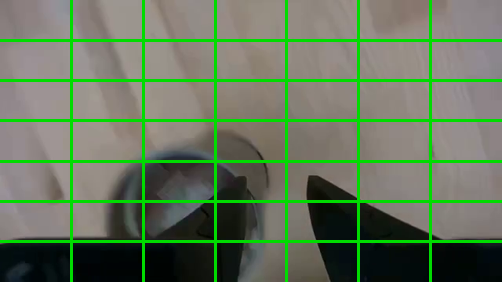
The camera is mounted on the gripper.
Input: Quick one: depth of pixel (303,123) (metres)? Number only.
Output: 0.193
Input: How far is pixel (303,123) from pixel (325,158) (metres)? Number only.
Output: 0.032
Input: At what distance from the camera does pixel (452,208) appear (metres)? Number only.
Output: 0.186
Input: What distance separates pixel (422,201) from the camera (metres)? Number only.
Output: 0.188
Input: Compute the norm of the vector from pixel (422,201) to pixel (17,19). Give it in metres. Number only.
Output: 0.360
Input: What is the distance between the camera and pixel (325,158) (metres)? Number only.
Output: 0.193
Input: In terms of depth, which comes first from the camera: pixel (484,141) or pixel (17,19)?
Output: pixel (484,141)
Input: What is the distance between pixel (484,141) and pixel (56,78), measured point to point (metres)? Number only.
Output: 0.341
